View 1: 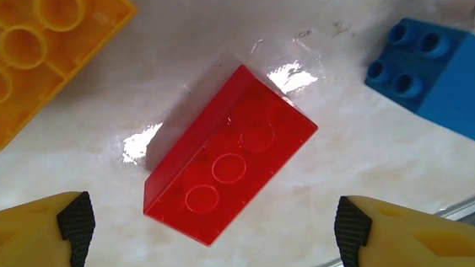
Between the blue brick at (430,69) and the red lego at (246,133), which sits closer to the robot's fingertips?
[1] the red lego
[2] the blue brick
[1] the red lego
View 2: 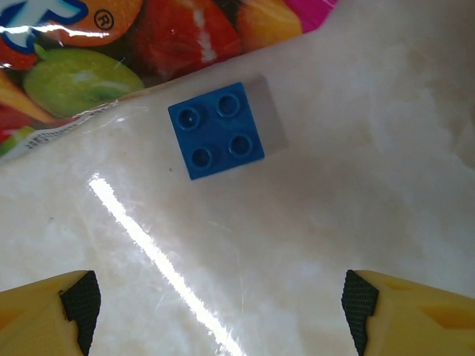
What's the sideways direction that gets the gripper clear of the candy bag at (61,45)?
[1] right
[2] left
[1] right
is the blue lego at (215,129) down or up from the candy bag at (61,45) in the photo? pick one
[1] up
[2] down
[2] down
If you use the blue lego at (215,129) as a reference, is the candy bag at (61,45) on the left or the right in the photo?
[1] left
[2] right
[1] left
